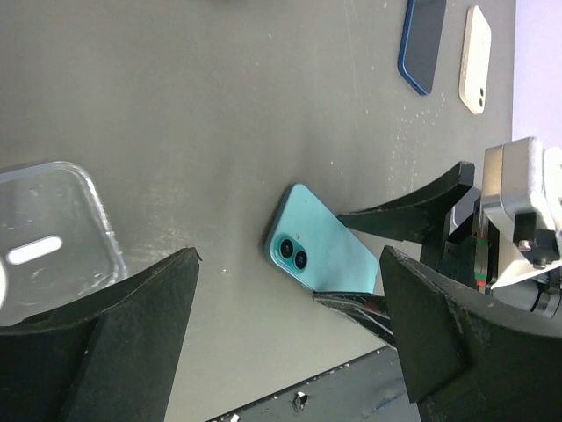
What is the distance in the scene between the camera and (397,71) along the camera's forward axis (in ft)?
1.27

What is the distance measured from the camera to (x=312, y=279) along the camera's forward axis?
11.11 inches

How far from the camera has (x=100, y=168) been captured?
185 millimetres

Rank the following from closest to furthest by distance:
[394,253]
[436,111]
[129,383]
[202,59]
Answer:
[129,383], [394,253], [202,59], [436,111]

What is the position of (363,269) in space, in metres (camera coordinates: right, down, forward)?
(0.076, 0.057, 0.337)

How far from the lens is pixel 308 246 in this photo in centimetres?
28.0

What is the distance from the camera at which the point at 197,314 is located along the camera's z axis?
22.5 centimetres

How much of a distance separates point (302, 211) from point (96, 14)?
0.18m

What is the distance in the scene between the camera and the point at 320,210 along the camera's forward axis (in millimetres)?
292

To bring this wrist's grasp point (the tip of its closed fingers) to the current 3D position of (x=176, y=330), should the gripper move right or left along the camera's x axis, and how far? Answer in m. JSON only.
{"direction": "left", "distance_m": 0.040}

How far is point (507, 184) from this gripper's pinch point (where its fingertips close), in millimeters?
110

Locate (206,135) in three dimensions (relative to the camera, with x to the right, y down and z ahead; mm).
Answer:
(-52, -50, 227)

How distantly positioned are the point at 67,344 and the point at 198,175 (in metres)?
0.17

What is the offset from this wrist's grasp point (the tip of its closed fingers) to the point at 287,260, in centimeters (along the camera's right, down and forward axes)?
(0.1, 1.8, 11.0)

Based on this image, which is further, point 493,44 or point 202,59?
point 493,44

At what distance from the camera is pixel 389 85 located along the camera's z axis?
0.38 metres

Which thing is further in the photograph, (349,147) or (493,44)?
(493,44)

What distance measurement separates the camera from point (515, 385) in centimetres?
6.0

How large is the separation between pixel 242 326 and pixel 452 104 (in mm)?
432

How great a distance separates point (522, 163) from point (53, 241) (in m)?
0.23

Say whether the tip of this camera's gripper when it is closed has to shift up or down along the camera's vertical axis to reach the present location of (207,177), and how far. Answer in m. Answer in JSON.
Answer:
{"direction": "up", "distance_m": 0.042}

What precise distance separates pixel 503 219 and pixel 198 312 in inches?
7.27

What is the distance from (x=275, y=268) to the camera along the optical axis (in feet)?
0.89

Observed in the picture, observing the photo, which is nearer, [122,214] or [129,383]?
[129,383]

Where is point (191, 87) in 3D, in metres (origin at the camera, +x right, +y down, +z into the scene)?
(-0.060, -0.080, 0.219)

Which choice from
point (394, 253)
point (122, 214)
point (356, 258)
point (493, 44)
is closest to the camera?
point (394, 253)

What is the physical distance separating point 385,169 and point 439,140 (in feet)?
0.47
